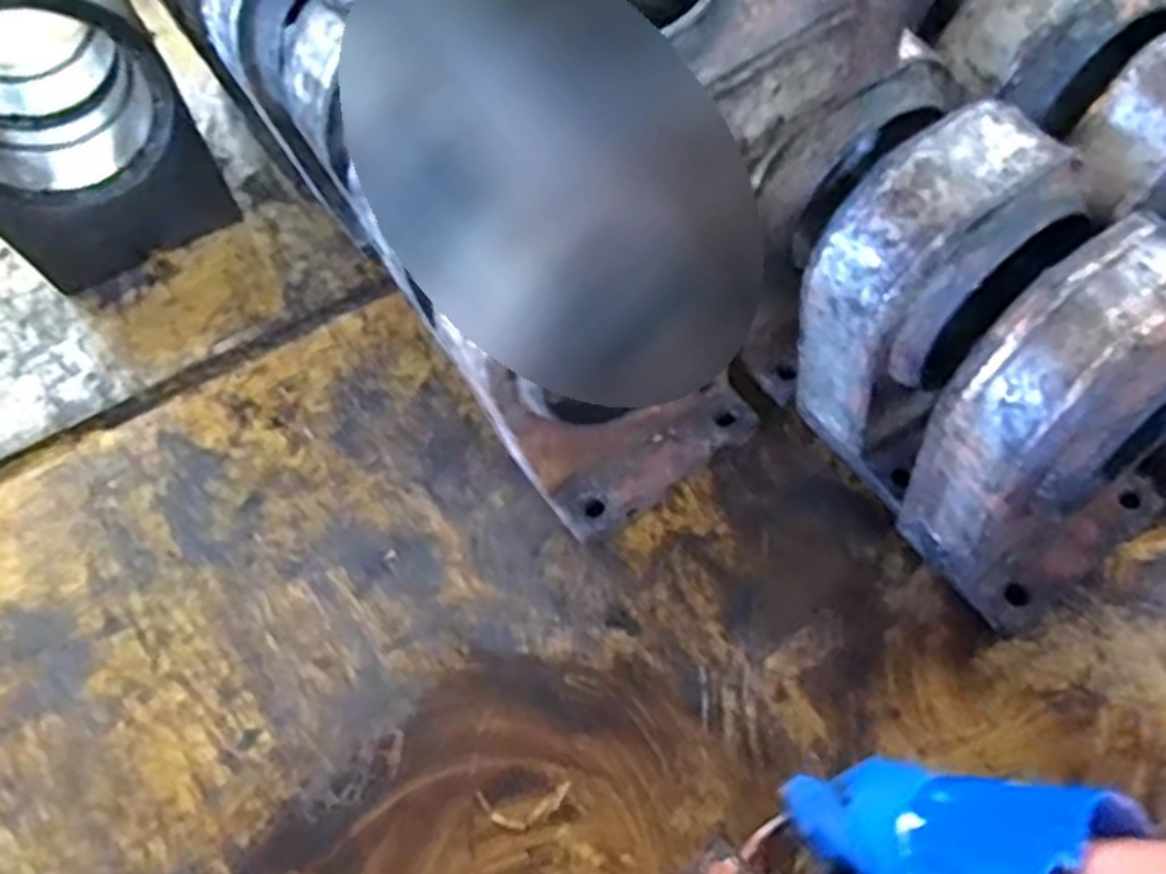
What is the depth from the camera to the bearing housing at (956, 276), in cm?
76.2
